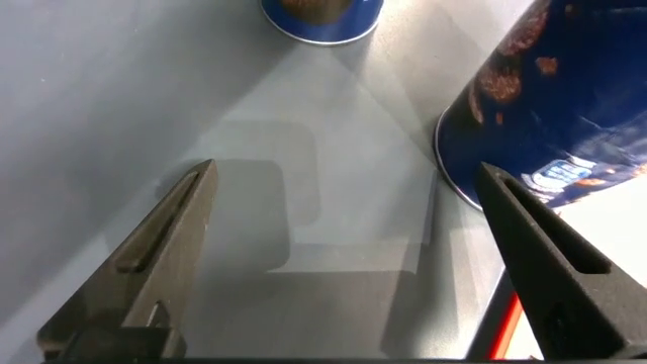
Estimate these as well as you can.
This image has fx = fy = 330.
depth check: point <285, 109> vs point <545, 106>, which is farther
When point <285, 109> and point <545, 106> are compared by camera distance, the farther is point <285, 109>.

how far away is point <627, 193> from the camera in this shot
The estimated depth of point <627, 193> from the camera is 15.2 centimetres.

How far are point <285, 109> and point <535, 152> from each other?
The distance of point <285, 109> from point <535, 152> is about 9.5 centimetres.

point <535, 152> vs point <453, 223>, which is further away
Of point <535, 152> and point <453, 223>, the one sitting further away is point <453, 223>.

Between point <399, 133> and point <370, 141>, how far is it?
distance from point <370, 141> to point <399, 133> is roughly 1.4 centimetres

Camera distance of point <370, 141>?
Point <370, 141> has a depth from the camera of 14.1 centimetres.

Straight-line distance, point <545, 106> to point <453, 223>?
The direct distance between point <545, 106> and point <453, 223> works out to 5.5 centimetres.

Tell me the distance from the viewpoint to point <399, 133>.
Relative to the camera, point <399, 133> sits at a depth of 14.3 centimetres.

